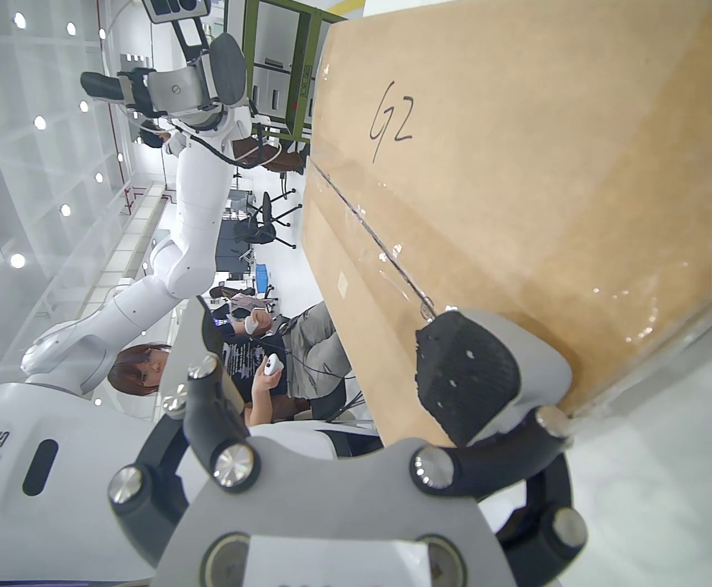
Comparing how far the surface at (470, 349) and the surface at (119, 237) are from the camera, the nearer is the surface at (470, 349).
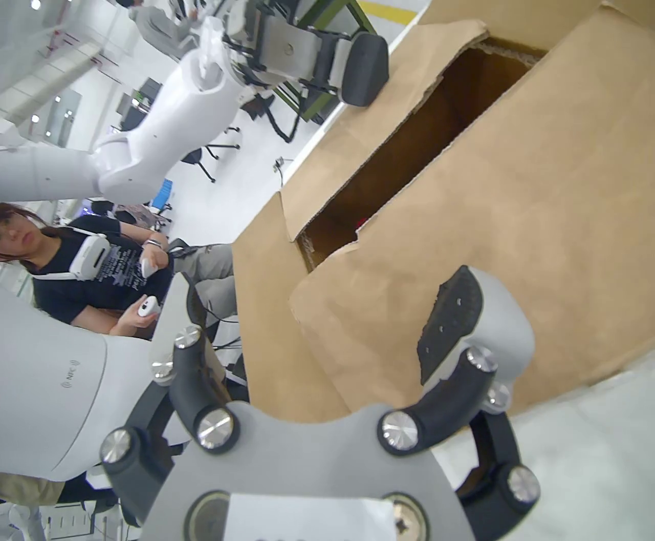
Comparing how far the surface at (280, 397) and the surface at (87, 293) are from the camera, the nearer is the surface at (280, 397).
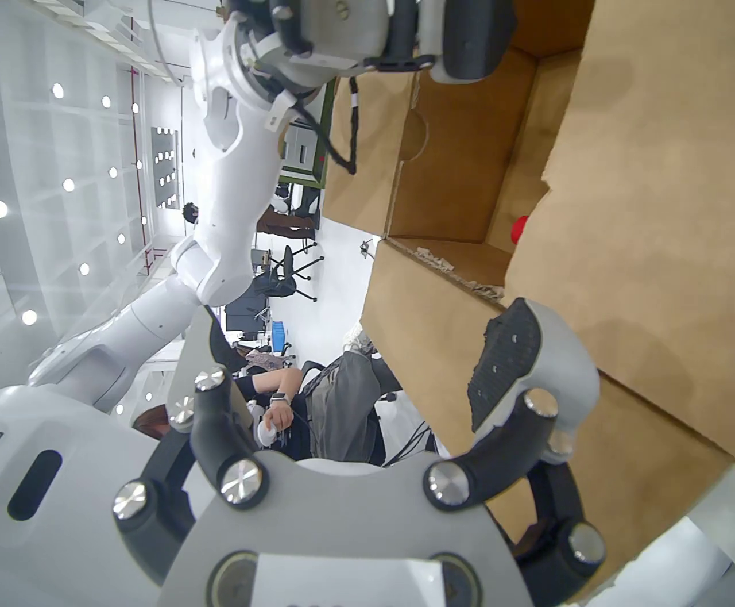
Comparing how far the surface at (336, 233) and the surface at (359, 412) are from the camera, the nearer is the surface at (359, 412).
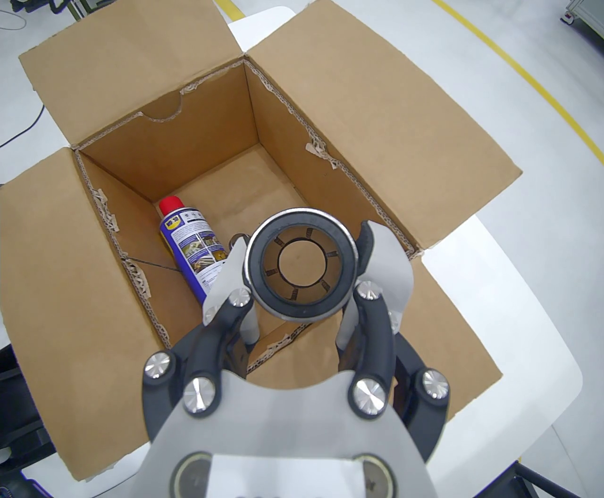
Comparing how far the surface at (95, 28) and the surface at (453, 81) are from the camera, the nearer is the surface at (95, 28).
